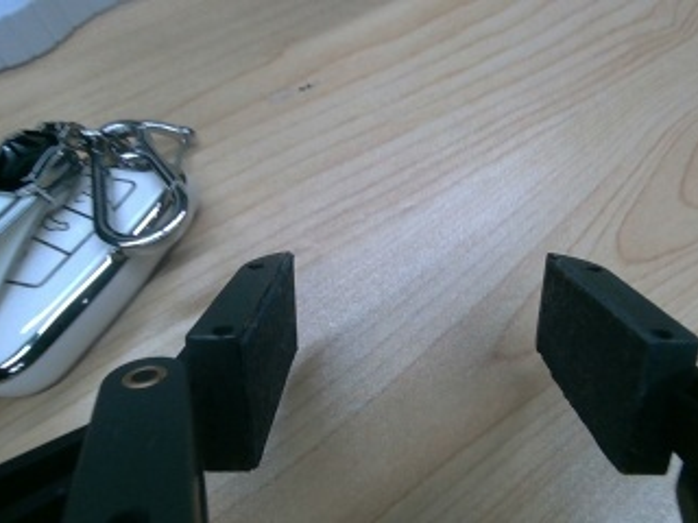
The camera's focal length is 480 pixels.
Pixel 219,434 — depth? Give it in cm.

7.6 centimetres.

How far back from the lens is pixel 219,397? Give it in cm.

7.4 centimetres.

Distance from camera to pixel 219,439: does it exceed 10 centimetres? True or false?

False.

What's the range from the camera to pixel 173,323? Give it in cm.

14.5 centimetres.

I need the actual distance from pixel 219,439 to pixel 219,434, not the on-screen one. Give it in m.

0.001 metres.

